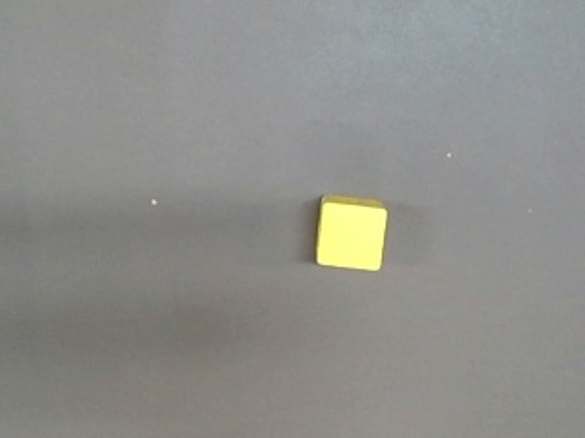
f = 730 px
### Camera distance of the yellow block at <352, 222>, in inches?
22.2 in

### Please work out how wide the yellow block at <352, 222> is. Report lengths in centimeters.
5.1 cm

